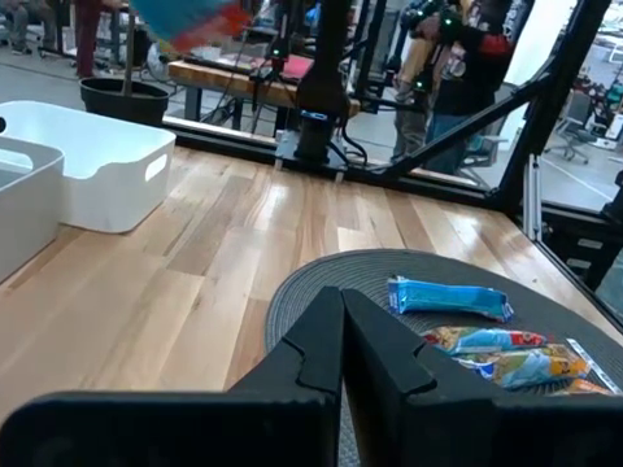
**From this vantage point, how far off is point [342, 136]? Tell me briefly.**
81.0 cm.

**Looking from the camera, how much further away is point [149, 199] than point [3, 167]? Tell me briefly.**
Roughly 7.2 cm.

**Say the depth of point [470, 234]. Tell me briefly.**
That's 65.0 cm.

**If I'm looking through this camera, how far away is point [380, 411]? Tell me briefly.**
Close to 6.9 cm.

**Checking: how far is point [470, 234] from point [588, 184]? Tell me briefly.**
It's about 311.5 cm.

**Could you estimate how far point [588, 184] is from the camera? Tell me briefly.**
Its depth is about 314.3 cm.

